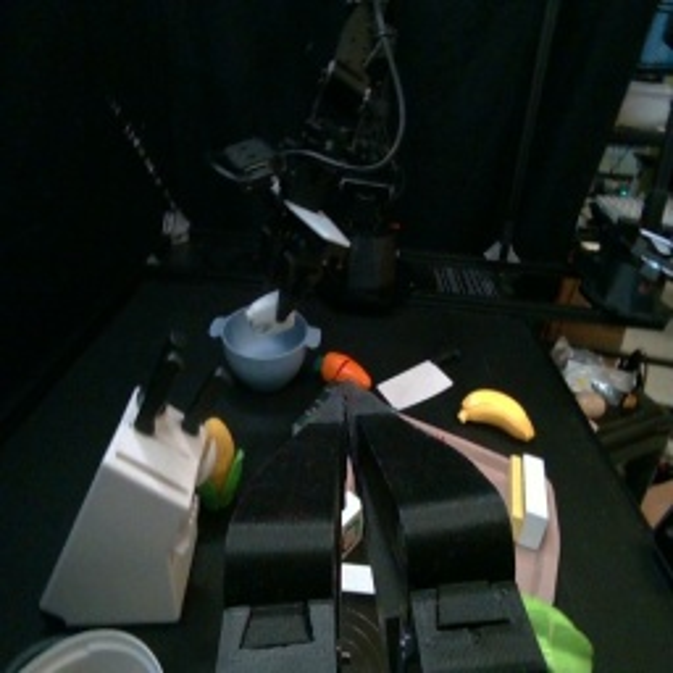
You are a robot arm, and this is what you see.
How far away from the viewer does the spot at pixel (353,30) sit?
roughly 50.7 centimetres
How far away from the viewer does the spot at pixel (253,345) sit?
roughly 60.3 centimetres
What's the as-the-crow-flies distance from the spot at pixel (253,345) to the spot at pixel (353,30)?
roughly 34.1 centimetres
